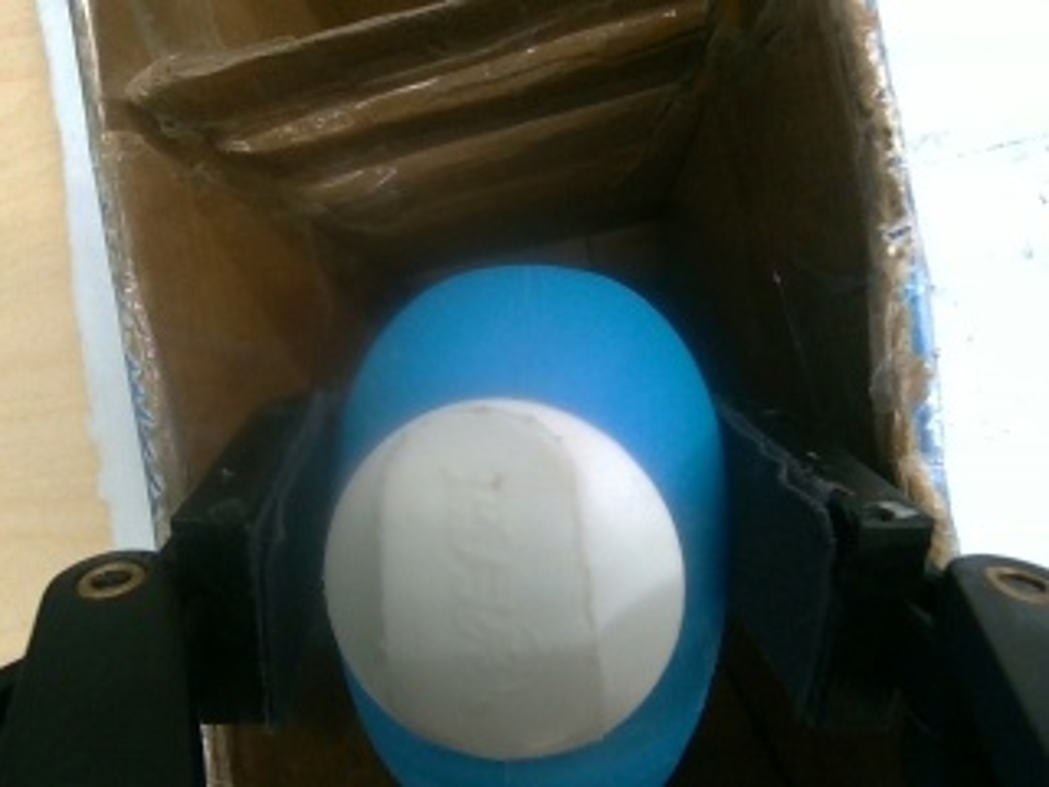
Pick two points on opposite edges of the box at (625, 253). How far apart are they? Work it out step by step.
Physical size ≈ 10.5 cm
Edges: (113, 260), (912, 250)
Size in pixels = √((912 - 113)² + (260 - 250)²) = 799 px
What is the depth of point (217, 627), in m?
0.074
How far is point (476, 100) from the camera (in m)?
0.132
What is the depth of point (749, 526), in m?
0.087
